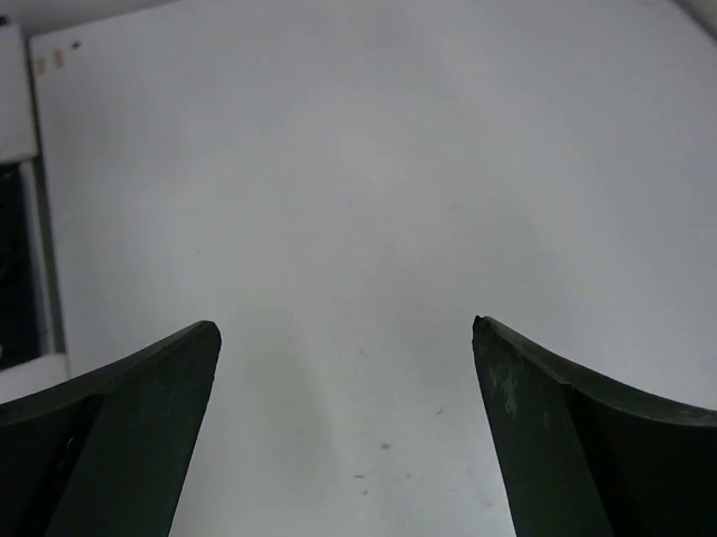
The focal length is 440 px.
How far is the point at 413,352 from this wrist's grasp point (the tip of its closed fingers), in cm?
19.5

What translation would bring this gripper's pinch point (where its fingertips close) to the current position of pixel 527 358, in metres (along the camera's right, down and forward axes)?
(0.044, 0.001, -0.046)

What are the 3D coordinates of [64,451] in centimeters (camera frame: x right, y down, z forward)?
(-5.0, 3.0, 7.3)

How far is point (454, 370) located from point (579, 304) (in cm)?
11.6

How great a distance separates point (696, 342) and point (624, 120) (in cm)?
22.1

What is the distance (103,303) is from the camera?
1.158 feet

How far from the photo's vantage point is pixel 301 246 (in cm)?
37.2

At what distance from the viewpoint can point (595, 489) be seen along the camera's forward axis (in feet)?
0.233

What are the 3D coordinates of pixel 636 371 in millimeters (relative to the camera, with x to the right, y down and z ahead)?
(206, 75, 328)

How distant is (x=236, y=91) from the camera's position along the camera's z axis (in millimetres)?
444

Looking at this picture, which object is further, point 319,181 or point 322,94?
point 322,94

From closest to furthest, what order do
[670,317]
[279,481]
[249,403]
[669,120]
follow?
[279,481]
[249,403]
[670,317]
[669,120]

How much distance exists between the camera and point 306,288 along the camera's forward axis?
1.171 ft

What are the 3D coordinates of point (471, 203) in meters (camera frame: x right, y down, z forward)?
(0.097, -0.060, 0.389)

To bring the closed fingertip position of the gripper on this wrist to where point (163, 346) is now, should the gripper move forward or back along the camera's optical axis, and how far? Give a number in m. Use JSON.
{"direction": "back", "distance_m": 0.033}

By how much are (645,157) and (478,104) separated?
16.2 centimetres

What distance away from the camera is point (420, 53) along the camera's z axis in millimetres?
465

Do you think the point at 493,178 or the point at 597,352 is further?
the point at 493,178

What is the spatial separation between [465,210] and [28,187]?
389 mm

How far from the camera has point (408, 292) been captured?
0.355 meters

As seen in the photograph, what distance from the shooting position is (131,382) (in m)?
0.094

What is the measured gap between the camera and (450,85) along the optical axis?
1.460ft

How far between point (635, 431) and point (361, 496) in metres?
0.269

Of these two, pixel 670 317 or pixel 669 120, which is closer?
pixel 670 317

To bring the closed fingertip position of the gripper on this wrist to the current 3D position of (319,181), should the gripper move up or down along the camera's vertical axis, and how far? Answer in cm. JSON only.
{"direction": "up", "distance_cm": 10.0}

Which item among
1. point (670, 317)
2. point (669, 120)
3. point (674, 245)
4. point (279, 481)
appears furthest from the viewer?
point (669, 120)

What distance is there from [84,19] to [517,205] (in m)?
0.538
